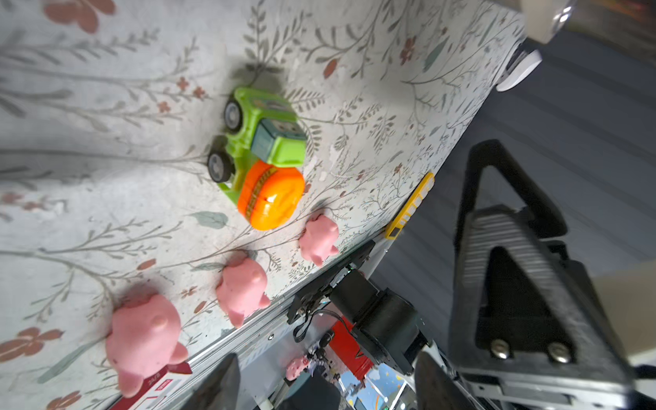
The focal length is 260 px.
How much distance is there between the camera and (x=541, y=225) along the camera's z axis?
16.8cm

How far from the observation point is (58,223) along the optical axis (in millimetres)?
89

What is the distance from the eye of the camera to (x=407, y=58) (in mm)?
196

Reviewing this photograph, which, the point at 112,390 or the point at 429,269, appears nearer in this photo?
the point at 112,390

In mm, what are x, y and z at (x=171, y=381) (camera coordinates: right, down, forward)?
(-119, 126, 195)

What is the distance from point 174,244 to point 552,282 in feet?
0.554

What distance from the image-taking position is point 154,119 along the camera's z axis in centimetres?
9.3

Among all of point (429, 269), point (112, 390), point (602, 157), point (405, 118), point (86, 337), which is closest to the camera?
point (86, 337)

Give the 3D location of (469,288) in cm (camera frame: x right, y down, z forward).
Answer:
(6.4, 3.6, 11.9)

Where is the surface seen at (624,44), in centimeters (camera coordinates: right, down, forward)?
(17.4, -8.7, 16.0)

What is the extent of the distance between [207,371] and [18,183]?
0.260 metres

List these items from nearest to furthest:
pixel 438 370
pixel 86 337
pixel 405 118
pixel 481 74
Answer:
pixel 438 370
pixel 86 337
pixel 405 118
pixel 481 74

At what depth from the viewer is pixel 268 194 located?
0.108 meters

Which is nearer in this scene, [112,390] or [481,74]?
[112,390]

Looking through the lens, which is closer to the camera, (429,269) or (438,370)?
(438,370)

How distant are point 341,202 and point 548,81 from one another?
441mm

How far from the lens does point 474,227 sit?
0.364 ft

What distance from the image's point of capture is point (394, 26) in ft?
0.537

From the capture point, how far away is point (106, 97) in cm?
8.0

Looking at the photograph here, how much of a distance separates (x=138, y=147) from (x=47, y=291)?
0.064 metres

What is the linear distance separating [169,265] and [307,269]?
190 mm

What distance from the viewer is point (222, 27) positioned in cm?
9.3

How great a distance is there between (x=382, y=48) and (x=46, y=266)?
0.189 meters
